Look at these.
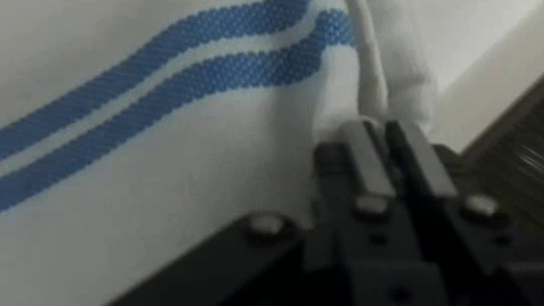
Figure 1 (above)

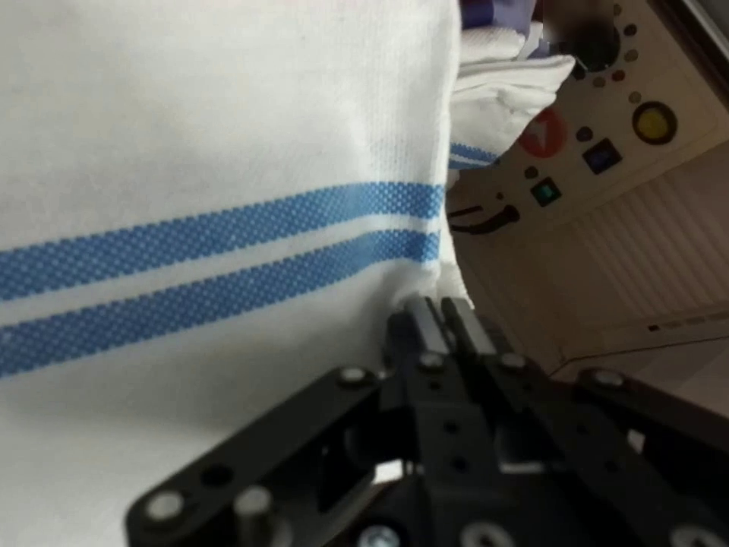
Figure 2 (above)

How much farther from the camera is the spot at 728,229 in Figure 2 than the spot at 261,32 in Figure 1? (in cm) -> 14.3 centimeters
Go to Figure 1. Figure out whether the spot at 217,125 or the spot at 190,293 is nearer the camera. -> The spot at 190,293
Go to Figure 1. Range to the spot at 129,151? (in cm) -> 17.6 centimeters
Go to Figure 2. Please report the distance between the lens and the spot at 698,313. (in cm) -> 36.7 centimeters
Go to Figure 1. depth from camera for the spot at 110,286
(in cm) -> 17.5 centimeters
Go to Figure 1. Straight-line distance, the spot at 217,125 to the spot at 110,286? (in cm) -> 4.5 centimeters
